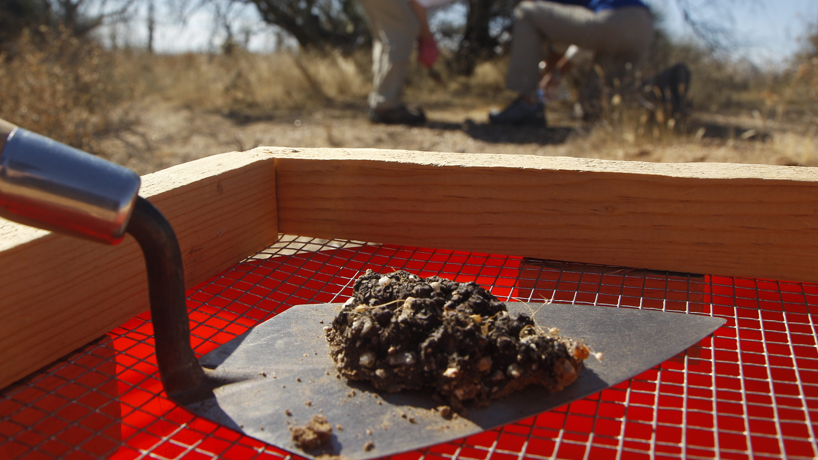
Would the dark sneaker at pixel (397, 115) go between two walls 6 cm apart? Answer yes or no. no
How much distance lies between the dark sneaker at pixel (397, 115) and the khaki pant at pixel (381, 15), point to point? About 49 cm apart.
Let me know the length of the dark sneaker at pixel (397, 115). I'd say 27 cm.
